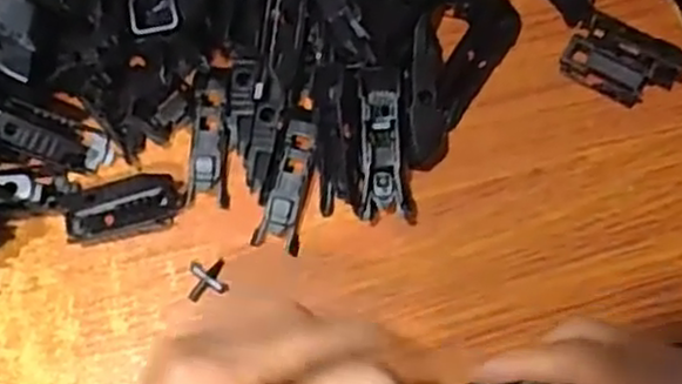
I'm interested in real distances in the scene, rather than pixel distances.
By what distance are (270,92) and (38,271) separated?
13.3cm

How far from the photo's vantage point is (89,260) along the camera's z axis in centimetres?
38.1

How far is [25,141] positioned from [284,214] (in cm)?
11.9

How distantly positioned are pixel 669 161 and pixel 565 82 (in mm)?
61

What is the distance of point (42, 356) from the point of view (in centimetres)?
37.0

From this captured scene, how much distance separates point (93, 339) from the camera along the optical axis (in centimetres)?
37.1

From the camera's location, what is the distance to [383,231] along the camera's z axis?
0.382m

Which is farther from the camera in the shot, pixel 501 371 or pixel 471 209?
pixel 471 209

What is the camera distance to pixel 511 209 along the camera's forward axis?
0.384 m

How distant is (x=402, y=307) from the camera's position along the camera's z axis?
37.2cm

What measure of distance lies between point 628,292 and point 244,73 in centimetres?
20.1

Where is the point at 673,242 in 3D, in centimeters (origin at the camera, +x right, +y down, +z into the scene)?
(15.1, 2.3, 37.8)

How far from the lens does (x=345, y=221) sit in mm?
383

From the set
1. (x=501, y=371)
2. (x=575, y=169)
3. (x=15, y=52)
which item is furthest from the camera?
(x=575, y=169)

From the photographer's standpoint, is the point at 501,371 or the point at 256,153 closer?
the point at 501,371

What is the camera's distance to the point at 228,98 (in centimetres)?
38.8

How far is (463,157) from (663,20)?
0.123 metres

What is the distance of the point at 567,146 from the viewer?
0.393 m

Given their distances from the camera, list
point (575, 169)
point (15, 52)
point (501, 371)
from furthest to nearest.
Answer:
point (575, 169)
point (15, 52)
point (501, 371)

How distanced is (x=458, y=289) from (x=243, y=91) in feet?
0.439

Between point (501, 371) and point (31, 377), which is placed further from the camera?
point (31, 377)

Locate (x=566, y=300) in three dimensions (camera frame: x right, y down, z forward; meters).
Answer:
(0.101, 0.048, 0.373)

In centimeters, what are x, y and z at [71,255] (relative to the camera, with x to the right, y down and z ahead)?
(-12.3, 2.9, 38.1)
